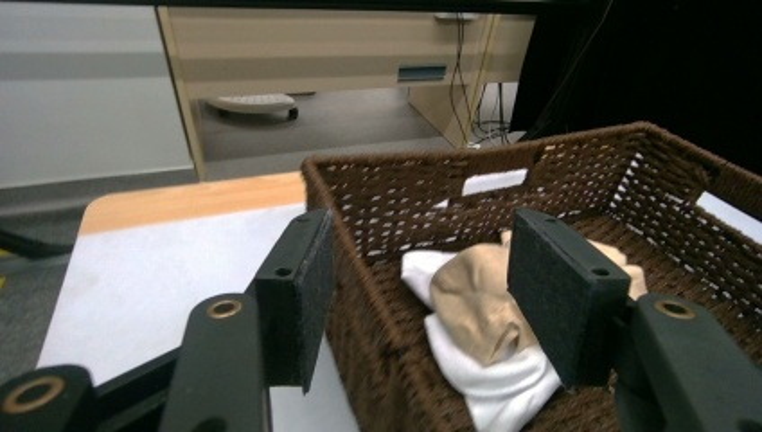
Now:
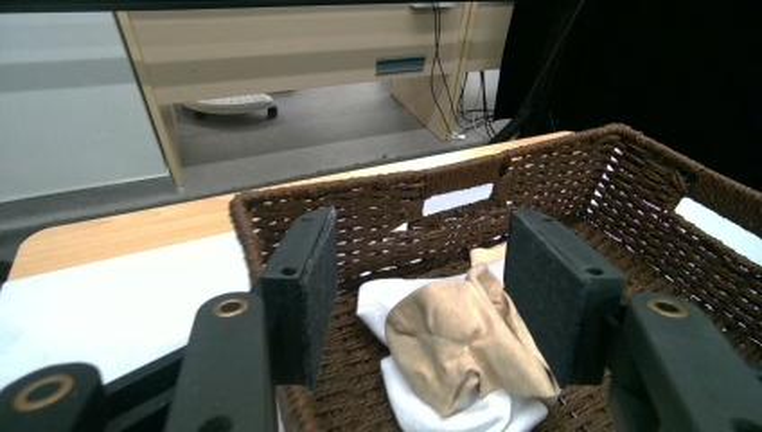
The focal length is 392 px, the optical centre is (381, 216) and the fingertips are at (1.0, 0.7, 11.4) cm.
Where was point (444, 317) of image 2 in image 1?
[489, 275]
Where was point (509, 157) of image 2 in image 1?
[544, 145]
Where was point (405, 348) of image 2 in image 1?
[449, 305]
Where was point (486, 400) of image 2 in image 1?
[523, 353]
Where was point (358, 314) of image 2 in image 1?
[402, 277]
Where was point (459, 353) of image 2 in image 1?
[501, 308]
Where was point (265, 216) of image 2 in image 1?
[327, 180]
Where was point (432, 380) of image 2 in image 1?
[475, 332]
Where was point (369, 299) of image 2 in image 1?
[412, 266]
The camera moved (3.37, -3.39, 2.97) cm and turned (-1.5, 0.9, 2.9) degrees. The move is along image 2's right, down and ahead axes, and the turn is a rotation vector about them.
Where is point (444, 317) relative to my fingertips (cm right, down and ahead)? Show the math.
Same point in image 1: (489, 275)
Lens distortion: small
With the camera's turn undone = (489, 275) rotated by (1.5, -0.9, -2.9) degrees = (485, 259)
Shift in y = 259 - 317 = -58 px
Pixels from centre = 259 - 216 = 43 px
Depth = (focal length × move down - pixels from centre × move ahead) / shift = (392 × (-3.39) - 43 × 2.97) / (-58) = (-1328.88 - 127.71) / (-58) = -1456.59 / (-58) = 25.1 cm
Right of the camera = (x - centre x) × depth / focal length = (444 - 381) × 25.1 / 392 = 4.0 cm
Down from the camera = (y - centre y) × depth / focal length = (317 - 216) × 25.1 / 392 = 6.5 cm
From the fingertips = (right, down, depth) - fingertips = (4.0, 6.5, 25.1) - (1.0, 0.7, 11.4) = (3.0, 5.8, 13.7) cm
Would closing now pinch that exact spot? no
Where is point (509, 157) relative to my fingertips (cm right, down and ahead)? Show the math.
Same point in image 1: (544, 145)
Lens distortion: small
With the camera's turn undone = (544, 145) rotated by (1.5, -0.9, -2.9) degrees = (534, 127)
Shift in y = 127 - 157 = -30 px
Pixels from centre = 127 - 216 = -89 px
Depth = (focal length × move down - pixels from centre × move ahead) / shift = (392 × (-3.39) - (-89) × 2.97) / (-30) = (-1328.88 - (-264.33)) / (-30) = -1064.55 / (-30) = 35.5 cm
Right of the camera = (x - centre x) × depth / focal length = (509 - 381) × 35.5 / 392 = 11.6 cm
Down from the camera = (y - centre y) × depth / focal length = (157 - 216) × 35.5 / 392 = -5.3 cm
From the fingertips = (right, down, depth) - fingertips = (11.6, -5.3, 35.5) - (1.0, 0.7, 11.4) = (10.6, -6.0, 24.1) cm
Would closing now pinch that exact spot? no
